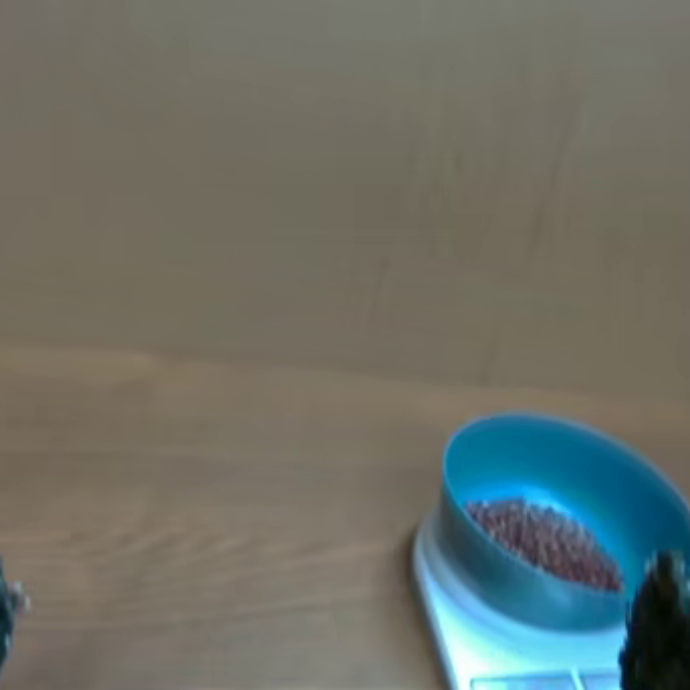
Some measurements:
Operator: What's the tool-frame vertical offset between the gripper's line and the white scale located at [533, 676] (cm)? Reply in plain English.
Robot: Jog 27.4 cm down.
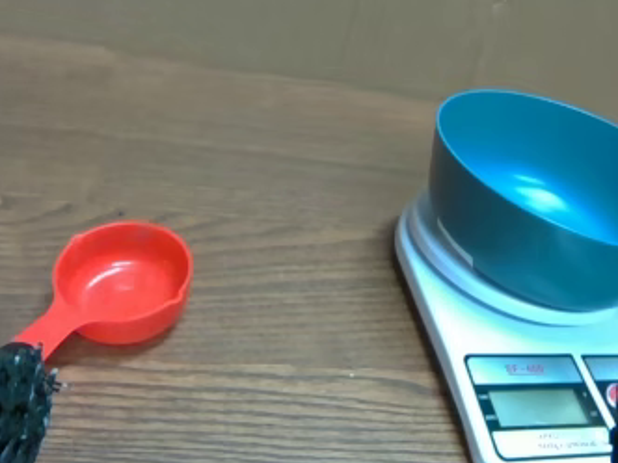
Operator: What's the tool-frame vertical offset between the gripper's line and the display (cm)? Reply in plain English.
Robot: Jog 16.4 cm down.
